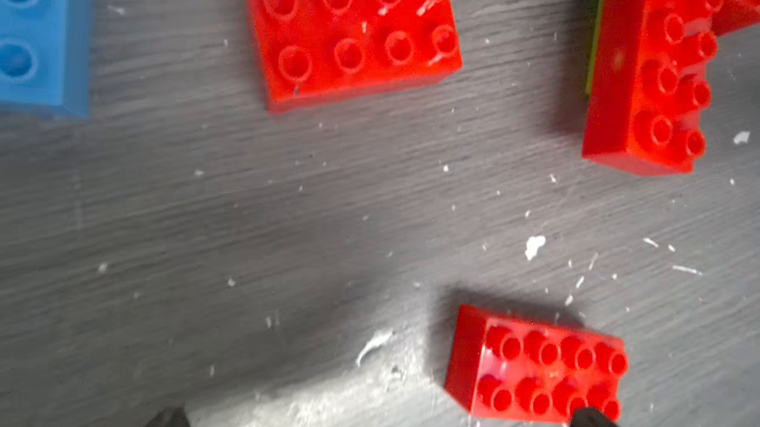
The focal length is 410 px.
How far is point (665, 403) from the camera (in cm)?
19.2
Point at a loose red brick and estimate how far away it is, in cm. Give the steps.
Position in the image: (534, 370)
Edges: (449, 357), (618, 386)
Span in pixels = √((618 - 449)² + (386 - 357)²) = 171 px
Actual span ≈ 6.4 cm
Distance = focal length × actual span / span in pixels = 410 × 6.4 / 171 = 15.3 cm
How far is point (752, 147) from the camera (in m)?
0.212
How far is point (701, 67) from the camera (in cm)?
14.3
